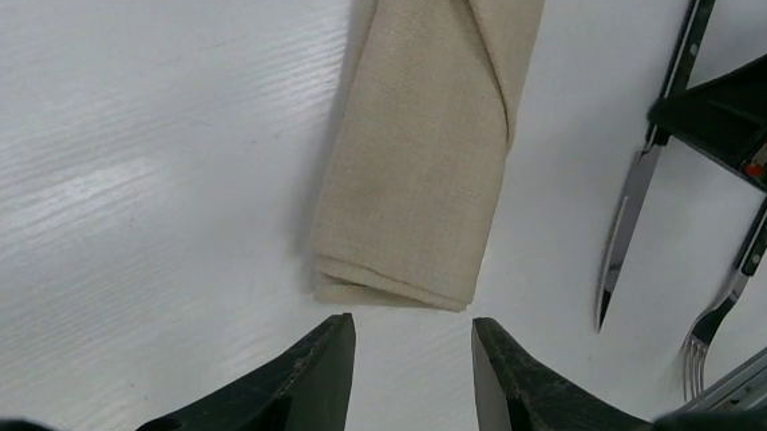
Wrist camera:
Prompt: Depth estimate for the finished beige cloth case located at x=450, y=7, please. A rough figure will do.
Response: 0.24 m

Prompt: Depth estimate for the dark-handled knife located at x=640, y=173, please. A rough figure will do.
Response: 0.32 m

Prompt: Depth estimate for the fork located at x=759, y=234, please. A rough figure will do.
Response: 0.36 m

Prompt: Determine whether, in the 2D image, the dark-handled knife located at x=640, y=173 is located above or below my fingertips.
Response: Above

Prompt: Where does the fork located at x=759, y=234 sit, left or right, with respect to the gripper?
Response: Right

